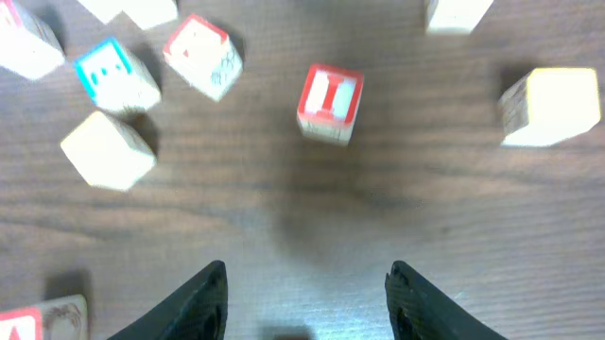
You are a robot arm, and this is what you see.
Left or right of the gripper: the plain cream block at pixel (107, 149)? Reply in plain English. Relative to my fingers, the plain cream block at pixel (107, 149) is on my left.
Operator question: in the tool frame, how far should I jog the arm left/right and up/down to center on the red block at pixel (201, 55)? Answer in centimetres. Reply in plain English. The sideways and vertical offset from the gripper's axis to the red block at pixel (201, 55) is 5.9 centimetres to the left and 5.4 centimetres up.
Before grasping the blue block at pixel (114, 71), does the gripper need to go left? Yep
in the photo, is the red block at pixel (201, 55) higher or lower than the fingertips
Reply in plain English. The red block at pixel (201, 55) is higher in the photo.
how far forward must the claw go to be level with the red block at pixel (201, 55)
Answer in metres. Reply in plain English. Only counting the approach direction, the red block at pixel (201, 55) is forward of the fingertip plane by 0.118 metres.
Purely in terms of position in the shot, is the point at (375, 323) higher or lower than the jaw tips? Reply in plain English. The point at (375, 323) is lower in the shot.
